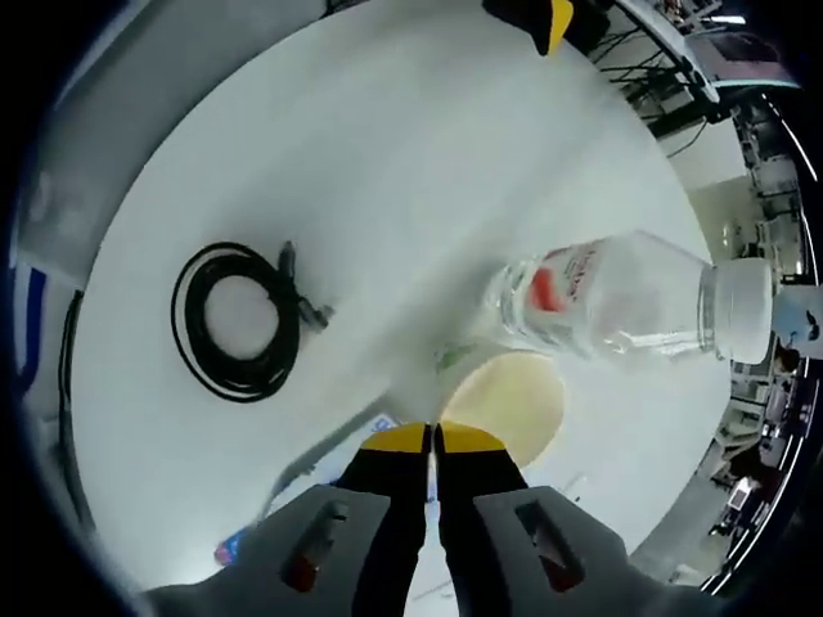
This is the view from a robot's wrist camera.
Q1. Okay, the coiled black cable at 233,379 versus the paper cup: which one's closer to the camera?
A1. the paper cup

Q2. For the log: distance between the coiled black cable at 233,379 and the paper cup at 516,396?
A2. 183 mm

